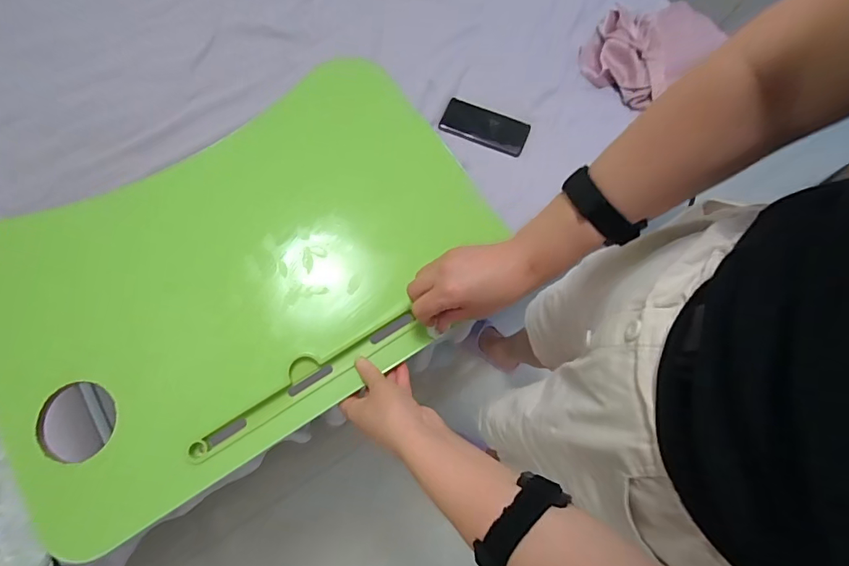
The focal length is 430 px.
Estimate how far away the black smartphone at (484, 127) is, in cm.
83.1
